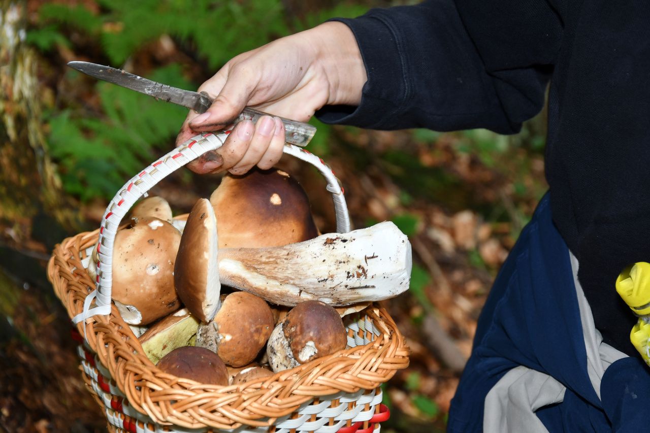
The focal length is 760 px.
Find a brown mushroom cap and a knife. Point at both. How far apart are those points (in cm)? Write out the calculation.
Brown mushroom cap: pixel (198, 263), depth ≈ 57.9 cm
Knife: pixel (187, 99), depth ≈ 61.2 cm
Offset in the image plane ≈ 13.1 cm
Depth offset = 61.2 − 57.9 = 3.3 cm
Distance = √(offset in the image plane² + depth offset²) = √(13.1² + 3.3²) = 13.5 cm
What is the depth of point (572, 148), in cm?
59.5
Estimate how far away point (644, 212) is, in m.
0.539
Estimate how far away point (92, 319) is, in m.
0.578
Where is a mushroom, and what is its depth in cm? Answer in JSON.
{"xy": [324, 268], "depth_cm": 61.7}
